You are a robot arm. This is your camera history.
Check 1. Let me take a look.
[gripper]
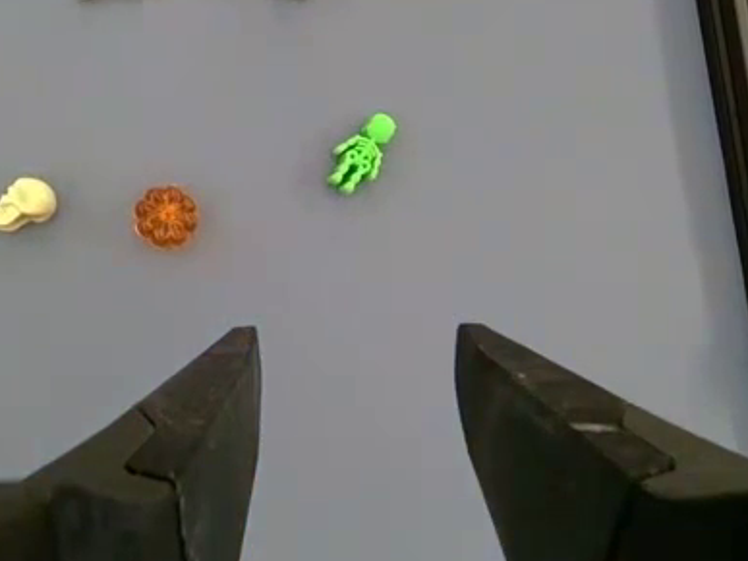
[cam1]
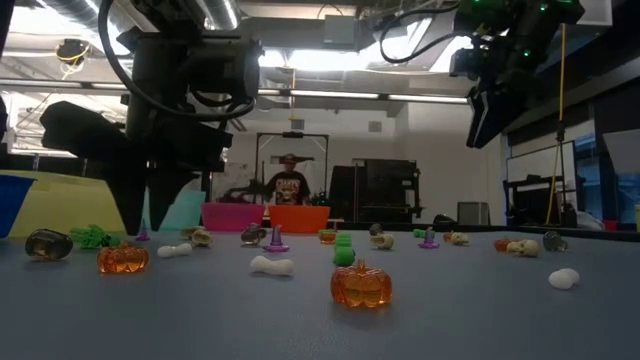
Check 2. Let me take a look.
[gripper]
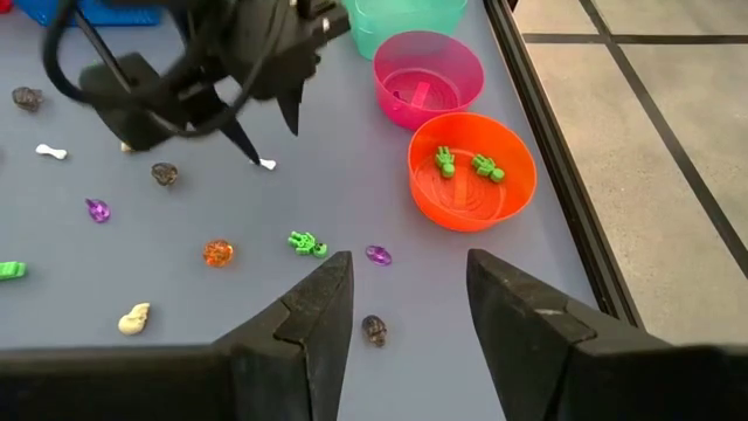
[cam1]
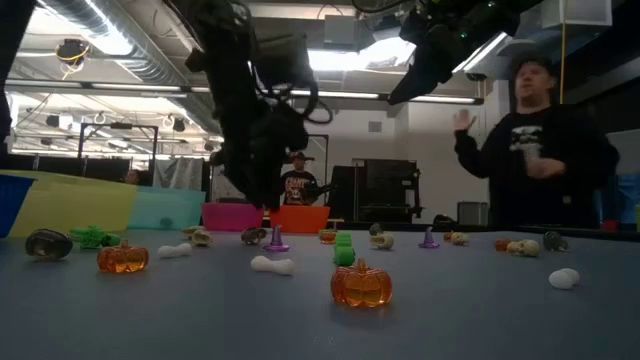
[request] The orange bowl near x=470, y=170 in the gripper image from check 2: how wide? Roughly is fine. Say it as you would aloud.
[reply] Twelve centimetres.
